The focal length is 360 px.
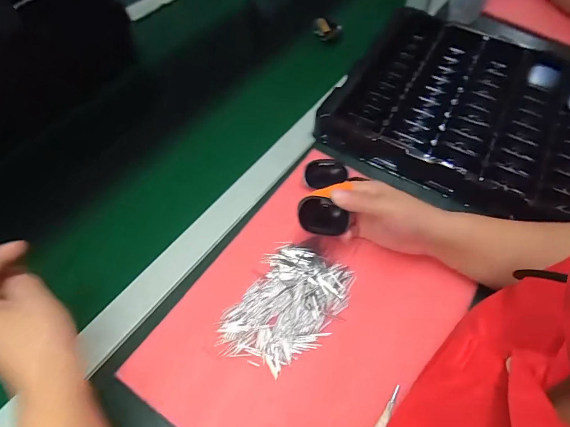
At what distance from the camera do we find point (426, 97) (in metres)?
0.554

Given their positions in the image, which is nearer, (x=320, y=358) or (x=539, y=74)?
(x=320, y=358)

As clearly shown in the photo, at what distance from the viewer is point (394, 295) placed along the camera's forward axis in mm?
386

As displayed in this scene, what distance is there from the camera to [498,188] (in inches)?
16.66

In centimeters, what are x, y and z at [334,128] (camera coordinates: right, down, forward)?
(7.1, -12.1, 50.3)

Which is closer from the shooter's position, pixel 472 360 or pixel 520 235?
pixel 472 360

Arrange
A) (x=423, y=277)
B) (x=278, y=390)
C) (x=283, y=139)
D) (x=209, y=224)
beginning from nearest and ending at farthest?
(x=278, y=390), (x=423, y=277), (x=209, y=224), (x=283, y=139)

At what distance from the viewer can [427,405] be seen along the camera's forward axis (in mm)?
240

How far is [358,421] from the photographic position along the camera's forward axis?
32.4cm

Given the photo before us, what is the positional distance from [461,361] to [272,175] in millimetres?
320

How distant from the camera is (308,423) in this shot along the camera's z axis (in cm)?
32.7

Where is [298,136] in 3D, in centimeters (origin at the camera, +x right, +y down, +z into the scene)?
(2.1, -11.3, 52.7)

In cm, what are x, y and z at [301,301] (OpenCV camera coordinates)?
(1.9, 9.5, 38.6)

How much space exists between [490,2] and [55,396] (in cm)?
95.9

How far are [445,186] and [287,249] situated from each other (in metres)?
0.225

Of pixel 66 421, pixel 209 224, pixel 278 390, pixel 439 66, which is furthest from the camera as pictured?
pixel 439 66

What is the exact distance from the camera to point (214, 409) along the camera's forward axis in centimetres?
33.7

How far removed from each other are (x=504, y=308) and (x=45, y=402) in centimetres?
35.0

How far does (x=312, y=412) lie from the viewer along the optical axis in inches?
13.05

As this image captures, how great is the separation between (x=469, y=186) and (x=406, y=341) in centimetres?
21.3

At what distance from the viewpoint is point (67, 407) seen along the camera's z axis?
287 mm

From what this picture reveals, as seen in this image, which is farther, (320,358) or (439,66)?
(439,66)

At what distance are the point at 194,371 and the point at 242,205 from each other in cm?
20.1
